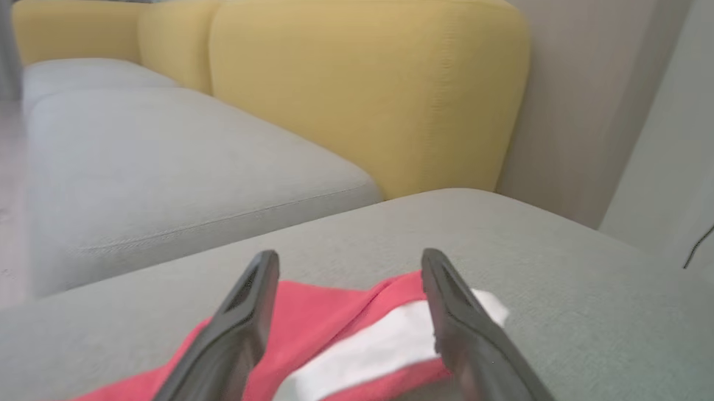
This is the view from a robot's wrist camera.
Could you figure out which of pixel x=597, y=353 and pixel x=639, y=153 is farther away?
Pixel x=639, y=153, it's more distant.
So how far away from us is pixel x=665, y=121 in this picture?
That's 0.864 m.
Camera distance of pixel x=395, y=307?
About 0.182 m from the camera.
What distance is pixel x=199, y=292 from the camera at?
Roughly 0.295 m from the viewpoint.
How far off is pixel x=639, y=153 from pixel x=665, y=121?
Around 0.087 m, point to point.
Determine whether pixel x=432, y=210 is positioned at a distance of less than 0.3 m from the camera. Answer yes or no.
No.
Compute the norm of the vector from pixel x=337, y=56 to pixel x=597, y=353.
My estimate is 0.744 m.
